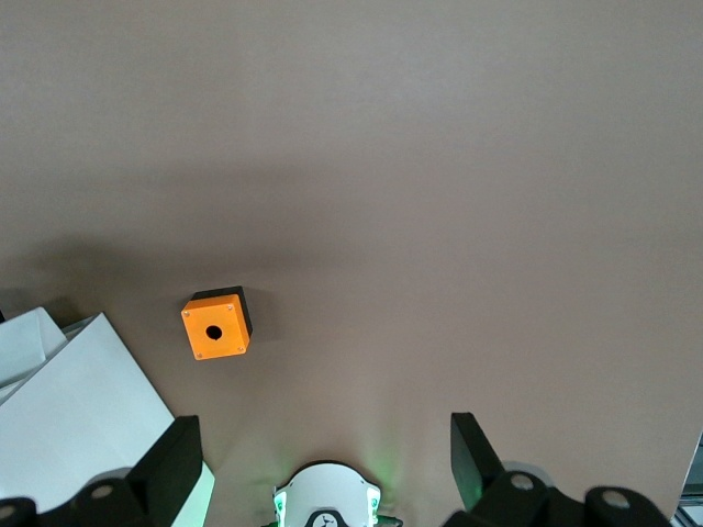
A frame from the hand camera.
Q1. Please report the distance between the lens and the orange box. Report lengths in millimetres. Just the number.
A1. 569

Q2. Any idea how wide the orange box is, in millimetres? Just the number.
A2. 86

